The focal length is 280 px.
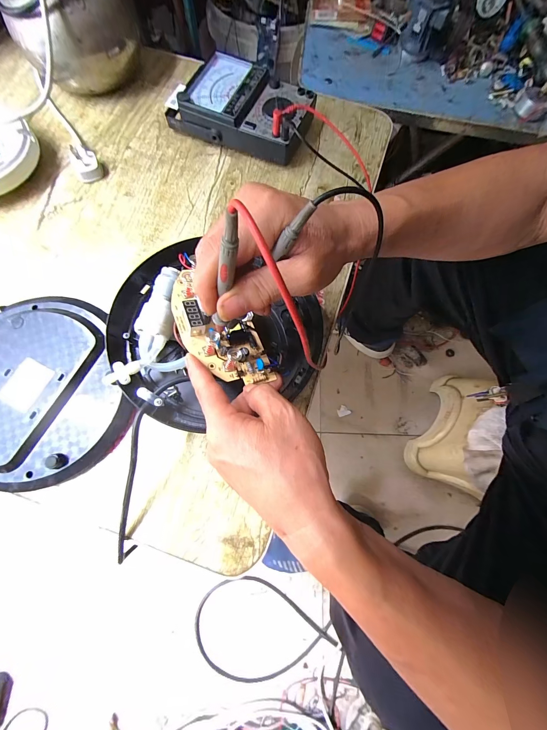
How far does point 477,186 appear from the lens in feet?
0.82

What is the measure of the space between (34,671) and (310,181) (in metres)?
1.13

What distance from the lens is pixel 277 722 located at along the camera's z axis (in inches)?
24.04

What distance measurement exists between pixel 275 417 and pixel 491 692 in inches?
7.99

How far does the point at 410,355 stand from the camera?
839 millimetres

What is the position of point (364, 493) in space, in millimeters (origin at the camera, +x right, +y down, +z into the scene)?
(241, 340, 751)

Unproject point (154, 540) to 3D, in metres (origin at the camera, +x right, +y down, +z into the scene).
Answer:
(-0.120, 0.178, 0.286)

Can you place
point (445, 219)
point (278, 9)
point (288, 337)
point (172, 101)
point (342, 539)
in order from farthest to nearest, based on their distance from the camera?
point (278, 9) > point (172, 101) > point (288, 337) > point (445, 219) > point (342, 539)

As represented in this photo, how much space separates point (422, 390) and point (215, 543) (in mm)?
737

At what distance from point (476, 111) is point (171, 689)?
1299 millimetres

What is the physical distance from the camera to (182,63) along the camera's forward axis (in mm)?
465

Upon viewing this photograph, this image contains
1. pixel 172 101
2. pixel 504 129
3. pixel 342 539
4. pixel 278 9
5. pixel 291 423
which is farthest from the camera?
pixel 278 9

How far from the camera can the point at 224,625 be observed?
678mm

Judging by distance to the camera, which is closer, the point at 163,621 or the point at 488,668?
the point at 488,668

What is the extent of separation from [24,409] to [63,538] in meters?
0.60

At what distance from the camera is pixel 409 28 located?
0.47 meters

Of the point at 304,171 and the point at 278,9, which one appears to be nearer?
the point at 304,171

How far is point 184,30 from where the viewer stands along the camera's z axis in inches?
23.29

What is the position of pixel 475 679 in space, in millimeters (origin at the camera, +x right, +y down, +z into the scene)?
(119, 186, 167)

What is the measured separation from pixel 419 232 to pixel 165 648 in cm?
94.2

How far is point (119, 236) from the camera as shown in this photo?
377 millimetres

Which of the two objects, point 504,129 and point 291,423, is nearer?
point 291,423

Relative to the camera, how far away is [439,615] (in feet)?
0.59
